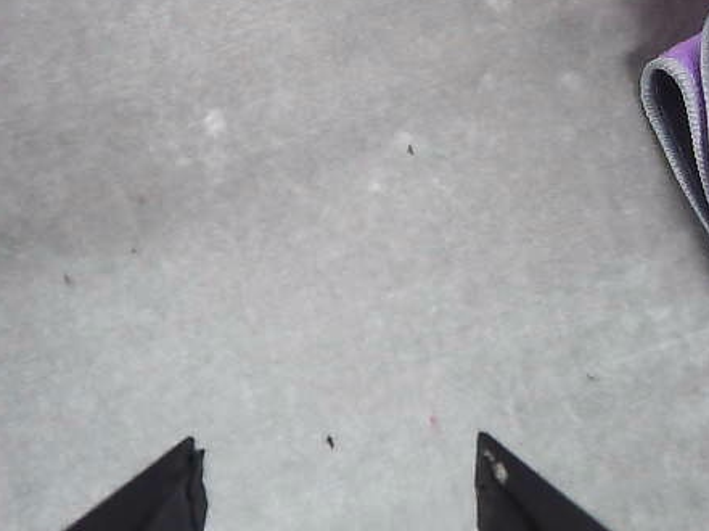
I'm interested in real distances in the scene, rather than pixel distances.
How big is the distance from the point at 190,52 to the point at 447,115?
0.355 feet

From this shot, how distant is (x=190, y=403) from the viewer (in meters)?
0.296

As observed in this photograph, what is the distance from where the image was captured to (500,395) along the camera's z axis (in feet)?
1.014

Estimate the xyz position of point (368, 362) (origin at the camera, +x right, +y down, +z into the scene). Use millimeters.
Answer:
(6, 41, 304)

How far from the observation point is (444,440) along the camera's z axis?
307 mm

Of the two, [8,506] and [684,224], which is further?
[684,224]

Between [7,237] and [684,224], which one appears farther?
[684,224]

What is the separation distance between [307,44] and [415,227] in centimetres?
8.7

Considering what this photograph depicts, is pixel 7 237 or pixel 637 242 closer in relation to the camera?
pixel 7 237

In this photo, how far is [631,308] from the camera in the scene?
0.314 m

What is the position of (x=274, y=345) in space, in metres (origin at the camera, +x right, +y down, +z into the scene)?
(-0.033, 0.033, 0.300)

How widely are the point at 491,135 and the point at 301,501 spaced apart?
172 millimetres

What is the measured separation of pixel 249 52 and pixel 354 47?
43mm

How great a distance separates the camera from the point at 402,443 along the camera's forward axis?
1.000 ft

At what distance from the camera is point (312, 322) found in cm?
30.2

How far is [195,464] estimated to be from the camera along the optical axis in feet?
0.377

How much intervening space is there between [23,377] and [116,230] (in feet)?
0.228

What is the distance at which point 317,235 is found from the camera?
0.991 ft

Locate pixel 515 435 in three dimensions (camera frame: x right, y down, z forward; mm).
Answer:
(68, 72, 309)

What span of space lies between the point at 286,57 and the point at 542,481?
0.761 feet

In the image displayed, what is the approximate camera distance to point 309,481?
0.301m
